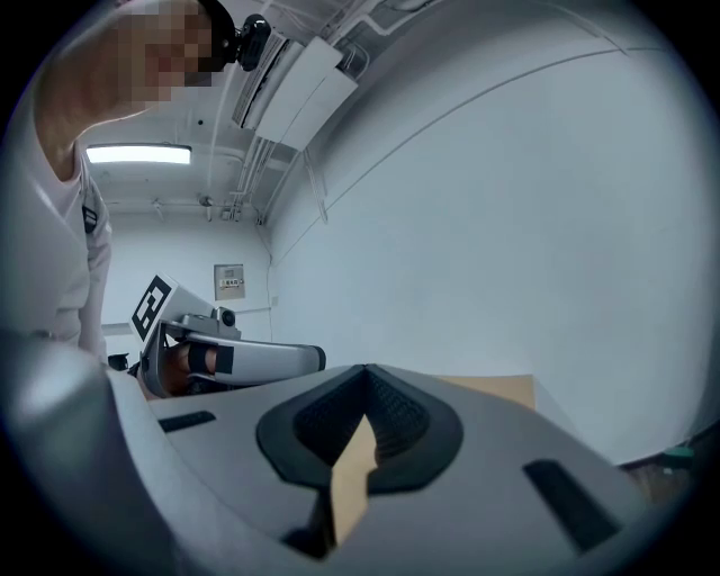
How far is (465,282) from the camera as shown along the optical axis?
0.712 meters

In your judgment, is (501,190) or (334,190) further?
(334,190)

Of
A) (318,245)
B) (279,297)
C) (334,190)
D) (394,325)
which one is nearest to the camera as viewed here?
(394,325)

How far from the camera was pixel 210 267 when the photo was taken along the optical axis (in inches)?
82.61

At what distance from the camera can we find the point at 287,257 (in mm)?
2099

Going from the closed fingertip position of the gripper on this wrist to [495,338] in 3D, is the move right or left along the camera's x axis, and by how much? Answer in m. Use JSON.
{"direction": "right", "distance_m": 0.584}

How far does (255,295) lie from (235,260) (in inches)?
26.25

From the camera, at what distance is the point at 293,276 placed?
197.6cm

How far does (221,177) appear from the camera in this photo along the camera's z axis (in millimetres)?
1716

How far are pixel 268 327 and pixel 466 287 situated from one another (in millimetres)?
2802

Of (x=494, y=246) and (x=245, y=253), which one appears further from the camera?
(x=245, y=253)

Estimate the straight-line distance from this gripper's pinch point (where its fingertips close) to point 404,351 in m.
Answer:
0.944

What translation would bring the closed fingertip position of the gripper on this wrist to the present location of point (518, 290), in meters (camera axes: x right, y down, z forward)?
(0.637, -0.032, 0.443)

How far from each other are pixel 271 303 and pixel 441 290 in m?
2.628

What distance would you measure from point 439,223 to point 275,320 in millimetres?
2661

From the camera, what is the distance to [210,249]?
213.0 cm

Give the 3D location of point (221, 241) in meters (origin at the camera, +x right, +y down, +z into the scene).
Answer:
(-2.311, -0.724, 2.254)

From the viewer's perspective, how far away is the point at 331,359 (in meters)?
1.490

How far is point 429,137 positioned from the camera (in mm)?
748

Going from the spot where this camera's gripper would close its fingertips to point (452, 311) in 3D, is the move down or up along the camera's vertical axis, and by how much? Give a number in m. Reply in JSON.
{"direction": "down", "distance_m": 0.069}

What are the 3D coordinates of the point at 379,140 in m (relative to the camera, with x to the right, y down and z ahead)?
(0.119, -1.037, 0.989)

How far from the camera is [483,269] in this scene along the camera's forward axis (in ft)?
2.136

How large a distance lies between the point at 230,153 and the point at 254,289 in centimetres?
199.9

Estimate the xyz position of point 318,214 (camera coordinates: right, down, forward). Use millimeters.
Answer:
(-423, -687, 1537)

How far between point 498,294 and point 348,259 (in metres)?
0.976

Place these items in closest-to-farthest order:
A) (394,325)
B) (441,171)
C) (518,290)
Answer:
(518,290)
(441,171)
(394,325)

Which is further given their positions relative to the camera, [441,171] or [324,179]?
[324,179]
